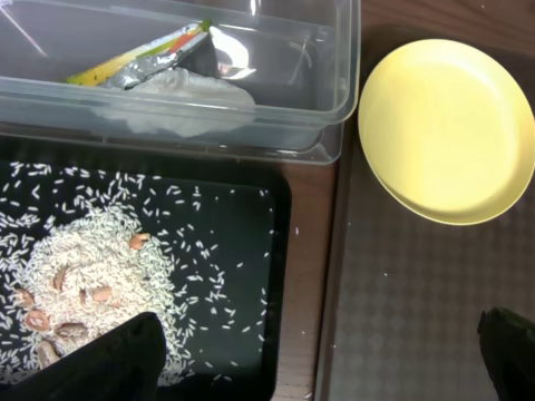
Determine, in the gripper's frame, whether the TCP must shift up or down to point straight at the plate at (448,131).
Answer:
down
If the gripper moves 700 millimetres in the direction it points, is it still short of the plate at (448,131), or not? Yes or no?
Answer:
No.
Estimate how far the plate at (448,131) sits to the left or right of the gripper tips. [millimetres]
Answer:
right: 130
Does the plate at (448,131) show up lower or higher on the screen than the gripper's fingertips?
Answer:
Higher.
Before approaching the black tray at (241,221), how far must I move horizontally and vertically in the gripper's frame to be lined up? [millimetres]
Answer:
left: 67, down: 81
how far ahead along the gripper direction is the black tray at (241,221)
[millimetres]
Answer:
203
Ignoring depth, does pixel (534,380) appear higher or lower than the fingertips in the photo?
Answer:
Lower.
